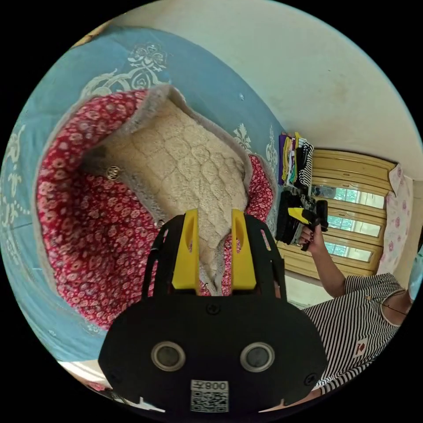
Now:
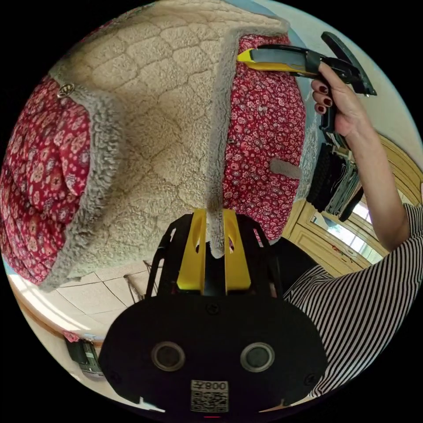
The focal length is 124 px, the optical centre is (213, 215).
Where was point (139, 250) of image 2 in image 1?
hidden
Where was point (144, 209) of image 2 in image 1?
hidden
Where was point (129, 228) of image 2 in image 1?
hidden
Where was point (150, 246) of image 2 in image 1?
hidden
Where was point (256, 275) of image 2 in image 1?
on the gripper
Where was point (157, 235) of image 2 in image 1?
hidden
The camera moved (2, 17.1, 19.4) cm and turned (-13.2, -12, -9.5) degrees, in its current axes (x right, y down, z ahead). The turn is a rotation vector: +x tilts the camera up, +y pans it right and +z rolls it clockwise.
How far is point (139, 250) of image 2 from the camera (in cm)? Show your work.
Same point in image 1: hidden, so can't triangulate
Estimated depth ≈ 14.4 cm
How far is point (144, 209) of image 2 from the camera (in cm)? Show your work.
Same point in image 1: hidden, so can't triangulate
Estimated depth ≈ 12.9 cm
